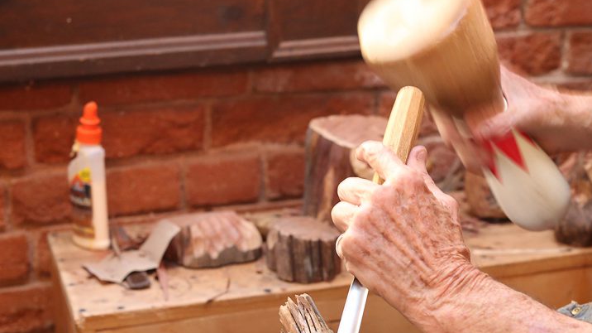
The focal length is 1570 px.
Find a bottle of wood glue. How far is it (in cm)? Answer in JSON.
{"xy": [88, 182], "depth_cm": 171.7}
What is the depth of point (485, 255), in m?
1.738
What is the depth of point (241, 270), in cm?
170.1
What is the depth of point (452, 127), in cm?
141.1
